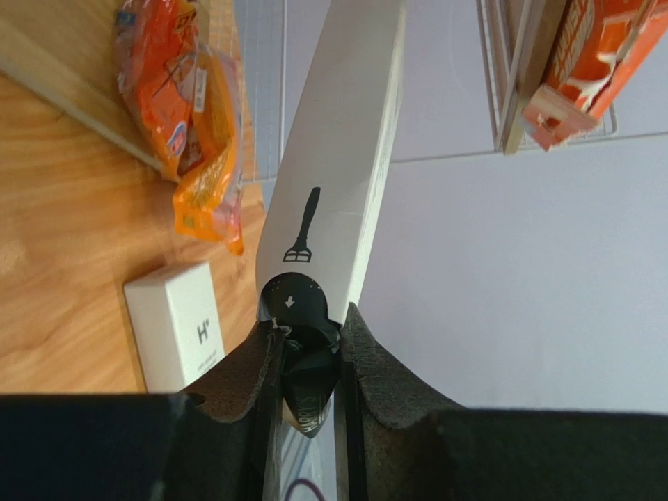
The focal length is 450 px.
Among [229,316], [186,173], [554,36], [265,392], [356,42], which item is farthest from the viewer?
[229,316]

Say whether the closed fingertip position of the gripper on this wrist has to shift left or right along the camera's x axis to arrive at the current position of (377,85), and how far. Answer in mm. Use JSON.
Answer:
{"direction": "right", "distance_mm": 22}

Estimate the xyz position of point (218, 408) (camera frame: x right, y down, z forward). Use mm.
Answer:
(-17, 24, 67)

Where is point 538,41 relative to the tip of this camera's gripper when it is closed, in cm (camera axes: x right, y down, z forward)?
(10.3, -11.8, 6.5)

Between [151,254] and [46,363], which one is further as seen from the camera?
[151,254]

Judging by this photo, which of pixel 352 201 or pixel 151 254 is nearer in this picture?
pixel 352 201

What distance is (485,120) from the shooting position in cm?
54.6

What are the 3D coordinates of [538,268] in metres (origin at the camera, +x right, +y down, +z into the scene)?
(0.254, 0.023, 0.571)

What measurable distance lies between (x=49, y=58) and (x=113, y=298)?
139mm

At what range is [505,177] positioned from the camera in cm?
55.4

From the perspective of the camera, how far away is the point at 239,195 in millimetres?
343

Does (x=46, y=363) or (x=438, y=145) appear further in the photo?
(x=438, y=145)

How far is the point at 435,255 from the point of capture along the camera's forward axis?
0.590m

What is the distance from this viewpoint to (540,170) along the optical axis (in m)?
0.548

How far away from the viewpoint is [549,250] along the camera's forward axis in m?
0.564

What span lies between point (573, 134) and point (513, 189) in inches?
13.84

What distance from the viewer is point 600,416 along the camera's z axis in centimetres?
3.3

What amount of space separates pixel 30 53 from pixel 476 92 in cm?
46.8

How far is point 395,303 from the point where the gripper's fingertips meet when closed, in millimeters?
478

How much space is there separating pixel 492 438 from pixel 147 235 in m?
0.316

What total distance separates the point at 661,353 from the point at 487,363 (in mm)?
204

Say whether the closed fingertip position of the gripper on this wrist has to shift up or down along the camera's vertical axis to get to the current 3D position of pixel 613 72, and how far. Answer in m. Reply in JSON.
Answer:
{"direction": "up", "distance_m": 0.092}

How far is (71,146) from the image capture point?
0.249 m

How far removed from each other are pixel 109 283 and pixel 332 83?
0.636ft

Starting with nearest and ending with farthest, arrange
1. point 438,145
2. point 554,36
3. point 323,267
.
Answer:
point 323,267 < point 554,36 < point 438,145

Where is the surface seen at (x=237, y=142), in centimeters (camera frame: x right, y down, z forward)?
(-7.2, -8.0, 33.4)

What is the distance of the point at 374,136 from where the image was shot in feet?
0.488
